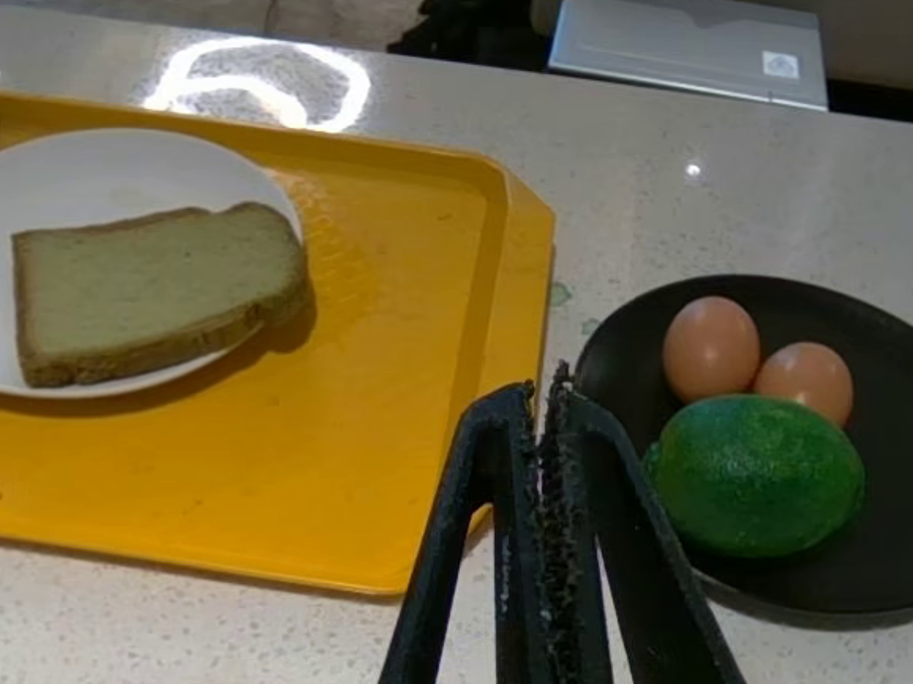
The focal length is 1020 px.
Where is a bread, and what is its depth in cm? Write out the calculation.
Pixel: (141, 293)
Edge pixels: (15, 313), (305, 272)
Apparent span = sqrt((305 - 15)^2 + (313 - 272)^2) = 293 px
Physical span: about 13.2 cm
Depth = focal length * physical span / apparent span = 1020 * 13.2 / 293 = 46.0 cm
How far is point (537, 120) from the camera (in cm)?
63.2
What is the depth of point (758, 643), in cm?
41.1
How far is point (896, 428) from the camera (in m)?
0.482
